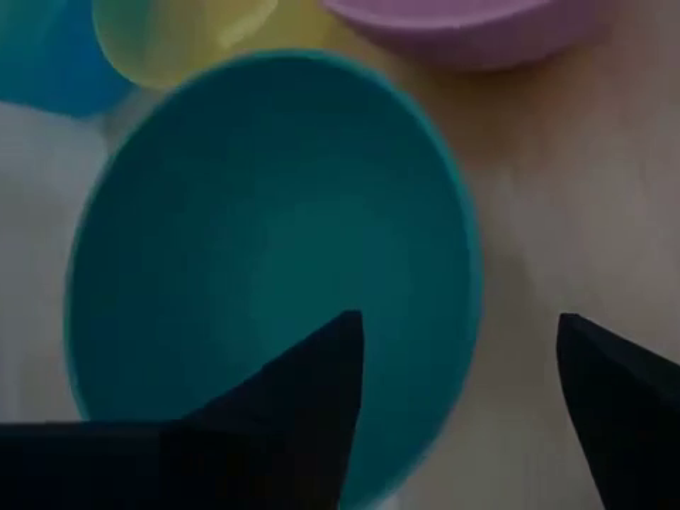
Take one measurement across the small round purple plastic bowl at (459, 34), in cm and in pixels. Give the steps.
True size ≈ 7.3 cm
Edge pixels: (363, 35), (587, 35)
Size in the image = 587 − 363 = 224 px
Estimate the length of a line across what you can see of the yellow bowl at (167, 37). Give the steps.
True size ≈ 10.9 cm
Edge pixels: (101, 44), (322, 44)
Size in the image = 322 − 101 = 221 px
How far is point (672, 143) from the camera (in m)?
0.174
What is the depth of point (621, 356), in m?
0.080
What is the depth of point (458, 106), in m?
0.204
